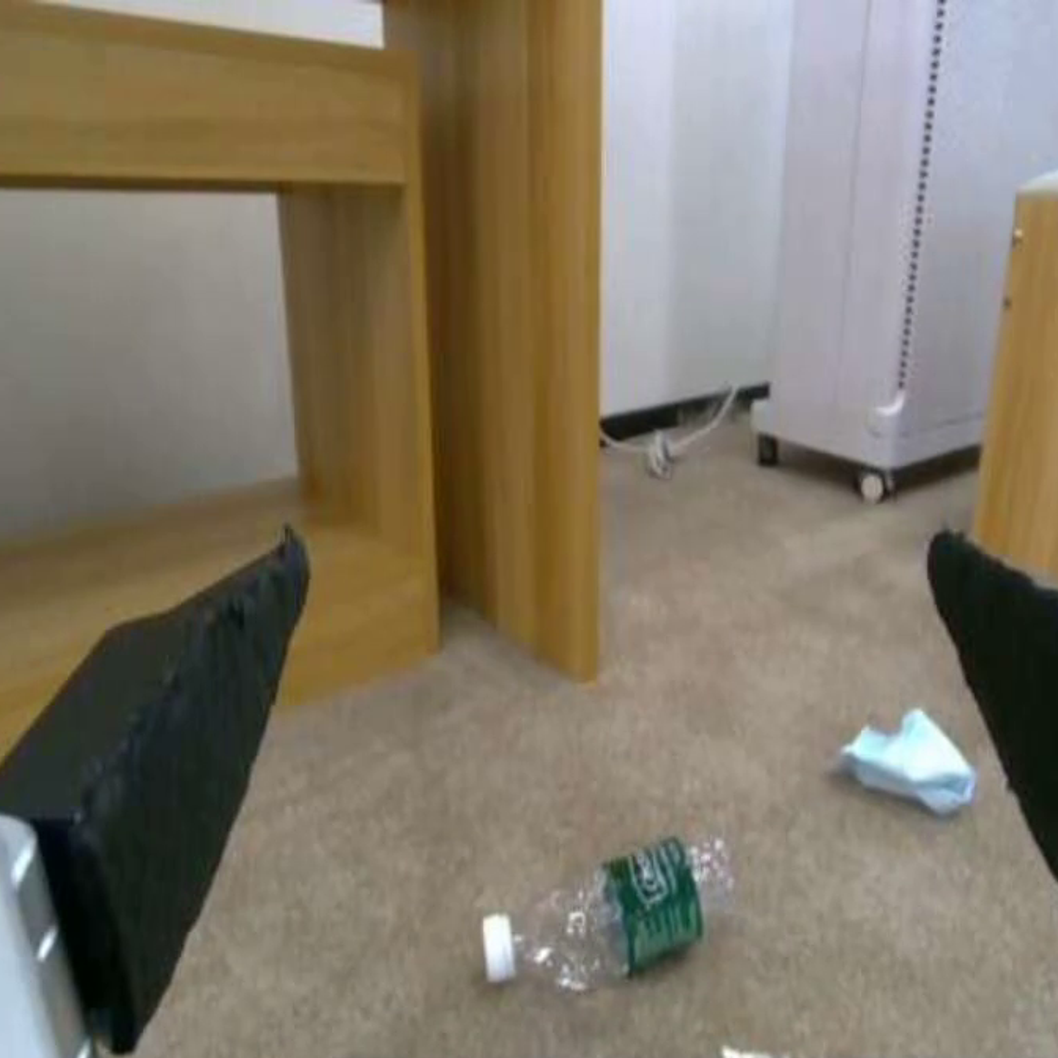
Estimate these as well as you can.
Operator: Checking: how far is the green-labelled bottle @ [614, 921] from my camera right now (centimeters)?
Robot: 42.9 centimeters
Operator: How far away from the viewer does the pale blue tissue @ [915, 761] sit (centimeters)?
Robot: 54.1 centimeters
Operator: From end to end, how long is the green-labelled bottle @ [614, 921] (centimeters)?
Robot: 15.2 centimeters
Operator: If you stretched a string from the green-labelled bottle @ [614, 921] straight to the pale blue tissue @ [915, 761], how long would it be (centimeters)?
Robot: 25.3 centimeters
